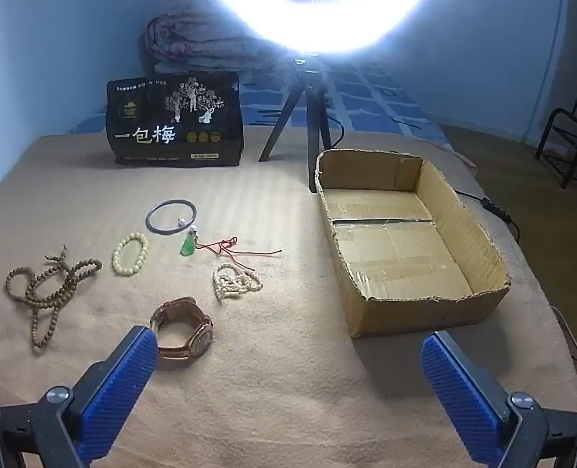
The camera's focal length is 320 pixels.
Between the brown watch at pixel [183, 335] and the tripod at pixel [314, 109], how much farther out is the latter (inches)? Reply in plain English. The difference in camera distance, the tripod at pixel [314, 109] minus the brown watch at pixel [183, 335], is 6.3 in.
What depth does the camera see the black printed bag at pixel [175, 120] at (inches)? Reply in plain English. The depth of the black printed bag at pixel [175, 120] is 18.5 in.
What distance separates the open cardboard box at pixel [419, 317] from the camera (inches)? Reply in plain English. The photo places the open cardboard box at pixel [419, 317] at a depth of 10.3 in.
